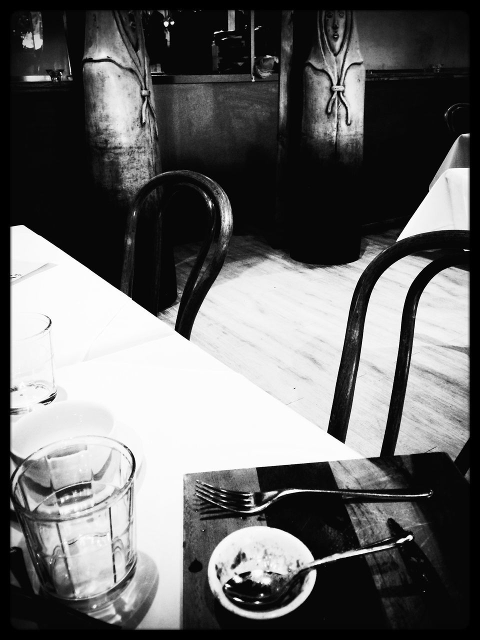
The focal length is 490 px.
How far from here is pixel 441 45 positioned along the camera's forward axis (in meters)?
6.59

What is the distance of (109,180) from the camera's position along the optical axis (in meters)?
2.54

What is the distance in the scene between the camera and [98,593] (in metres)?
0.42

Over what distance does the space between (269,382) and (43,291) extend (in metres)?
1.25

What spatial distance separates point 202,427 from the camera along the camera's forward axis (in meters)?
0.66

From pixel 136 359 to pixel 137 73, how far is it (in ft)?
6.96

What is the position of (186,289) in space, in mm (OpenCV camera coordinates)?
(-140, -80, 1281)

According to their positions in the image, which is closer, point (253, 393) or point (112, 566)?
point (112, 566)

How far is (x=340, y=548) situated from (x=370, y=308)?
251 centimetres

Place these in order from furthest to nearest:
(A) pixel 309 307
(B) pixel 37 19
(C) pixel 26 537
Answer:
(B) pixel 37 19 > (A) pixel 309 307 > (C) pixel 26 537

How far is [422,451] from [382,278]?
181 cm

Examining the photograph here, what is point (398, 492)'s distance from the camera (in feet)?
1.73

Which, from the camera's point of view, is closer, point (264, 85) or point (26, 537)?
point (26, 537)

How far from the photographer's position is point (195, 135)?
3.98 meters

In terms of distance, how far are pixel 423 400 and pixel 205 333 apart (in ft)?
3.72

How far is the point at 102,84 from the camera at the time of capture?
2.41m

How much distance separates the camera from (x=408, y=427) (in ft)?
6.10

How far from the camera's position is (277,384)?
7.11ft

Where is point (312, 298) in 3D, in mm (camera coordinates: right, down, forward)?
(452, -132, 3057)

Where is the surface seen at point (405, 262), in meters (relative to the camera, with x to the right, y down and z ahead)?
(1.22, -0.43, 3.62)

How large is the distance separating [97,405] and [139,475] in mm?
98

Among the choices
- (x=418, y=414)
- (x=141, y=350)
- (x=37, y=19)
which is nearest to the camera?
(x=141, y=350)

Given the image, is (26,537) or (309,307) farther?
(309,307)
